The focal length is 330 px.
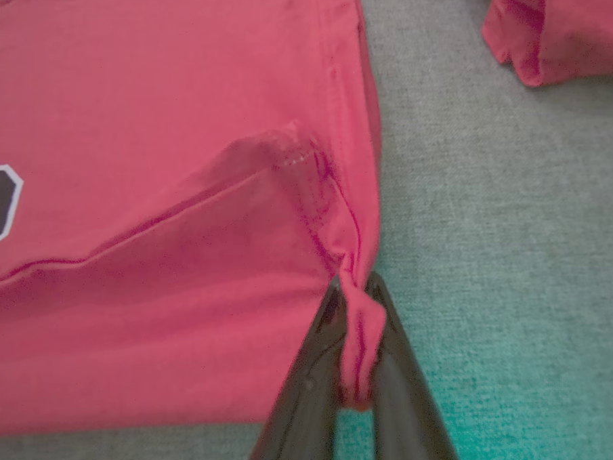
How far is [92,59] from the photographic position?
171 mm

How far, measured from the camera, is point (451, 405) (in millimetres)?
85

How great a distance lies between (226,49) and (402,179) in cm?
10.0

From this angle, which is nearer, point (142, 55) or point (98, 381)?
point (98, 381)

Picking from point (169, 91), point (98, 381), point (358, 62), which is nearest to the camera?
point (98, 381)

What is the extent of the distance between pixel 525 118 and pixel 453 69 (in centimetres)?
3.5

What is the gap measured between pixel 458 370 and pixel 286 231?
6.7 cm

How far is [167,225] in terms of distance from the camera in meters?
0.109

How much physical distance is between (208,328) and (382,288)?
56mm

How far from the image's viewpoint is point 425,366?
0.295 ft

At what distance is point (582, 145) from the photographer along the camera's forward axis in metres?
0.107

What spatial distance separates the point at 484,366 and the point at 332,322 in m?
0.047

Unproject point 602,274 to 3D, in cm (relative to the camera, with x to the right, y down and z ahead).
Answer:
(9.1, 1.3, 9.0)

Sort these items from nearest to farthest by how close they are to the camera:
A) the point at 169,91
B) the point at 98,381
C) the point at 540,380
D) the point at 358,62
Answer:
the point at 540,380 → the point at 98,381 → the point at 358,62 → the point at 169,91

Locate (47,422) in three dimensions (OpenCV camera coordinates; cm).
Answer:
(-7.8, 5.8, 10.4)

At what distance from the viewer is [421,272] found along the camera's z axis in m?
0.101

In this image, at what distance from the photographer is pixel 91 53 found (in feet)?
0.568

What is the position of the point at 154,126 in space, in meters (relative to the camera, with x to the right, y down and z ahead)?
(-0.060, -0.041, 0.145)

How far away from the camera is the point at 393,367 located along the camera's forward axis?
0.212ft

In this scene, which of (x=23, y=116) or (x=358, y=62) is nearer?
(x=358, y=62)

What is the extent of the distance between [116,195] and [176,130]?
0.110ft

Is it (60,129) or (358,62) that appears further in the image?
(60,129)

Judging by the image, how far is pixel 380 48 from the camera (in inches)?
5.57
